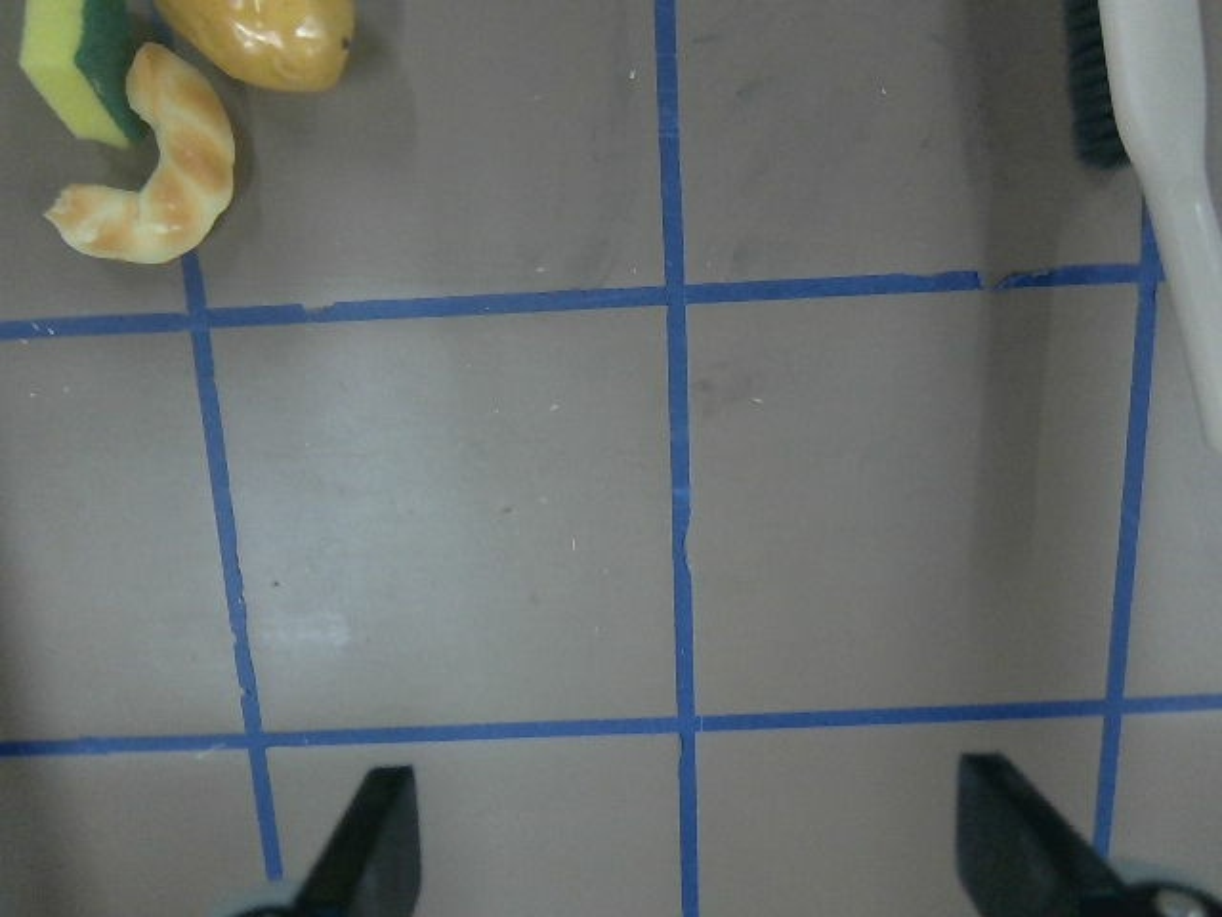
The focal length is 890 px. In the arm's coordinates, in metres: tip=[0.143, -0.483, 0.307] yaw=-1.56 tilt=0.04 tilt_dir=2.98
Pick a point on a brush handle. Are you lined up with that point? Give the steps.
Brush handle: pixel (1152, 37)
Spot straight below the gripper: (646, 484)
Offset right in the picture: about 0.218 m
Offset up in the picture: about 0.199 m
Picture right, in the arm's axes = (cos(yaw), sin(yaw)) = (cos(-1.56), sin(-1.56)) = (0.011, -1.000)
Picture up, in the arm's axes = (-sin(yaw), cos(yaw)) = (1.000, 0.011)
Move = offset right * picture right + offset up * picture up = 0.218 * (0.011, -1.000) + 0.199 * (1.000, 0.011) = (0.201, -0.216) m
Goal = tip + move = (0.143, -0.483) + (0.201, -0.216) = (0.344, -0.699) m
Length of the move = sqrt(0.201^2 + (-0.216)^2) = 0.295 m
Lined up (within 0.02 m)? 0.295 >= 0.02, so no
